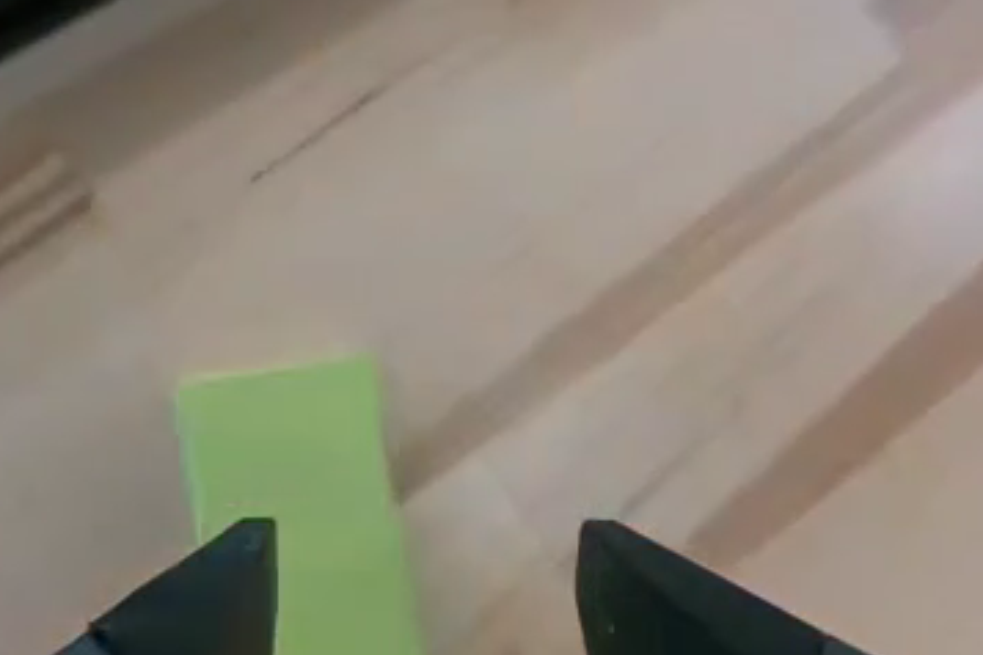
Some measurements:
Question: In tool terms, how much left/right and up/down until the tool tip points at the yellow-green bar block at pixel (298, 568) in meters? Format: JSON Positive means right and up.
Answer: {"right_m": -0.019, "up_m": -0.012}

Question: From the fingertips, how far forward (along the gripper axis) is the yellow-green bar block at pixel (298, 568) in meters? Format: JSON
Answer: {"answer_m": 0.021}

